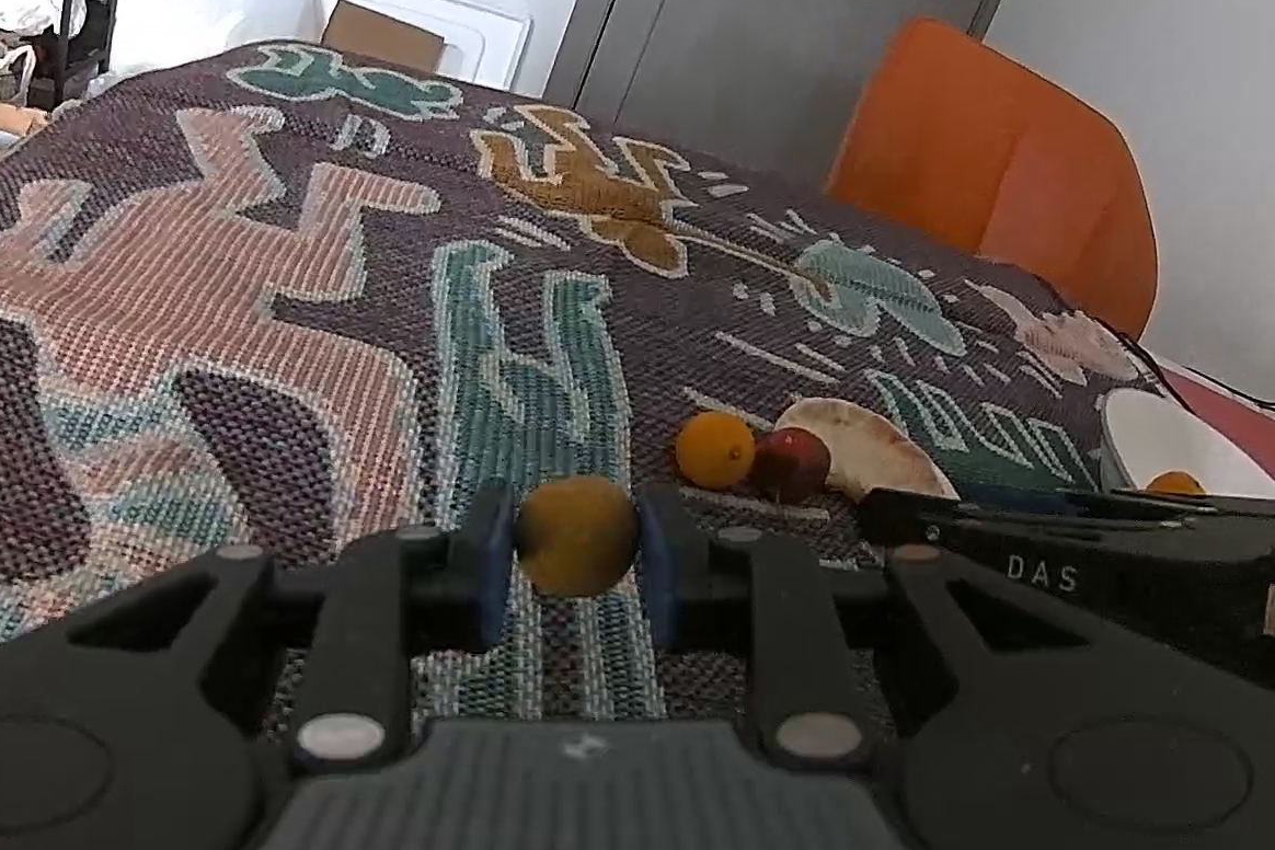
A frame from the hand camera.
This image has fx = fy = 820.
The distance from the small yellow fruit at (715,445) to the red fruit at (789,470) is 2.7 centimeters.
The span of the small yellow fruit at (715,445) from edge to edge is 2.5 centimeters.
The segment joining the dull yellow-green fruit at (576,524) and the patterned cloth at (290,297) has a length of 16.1 centimeters.
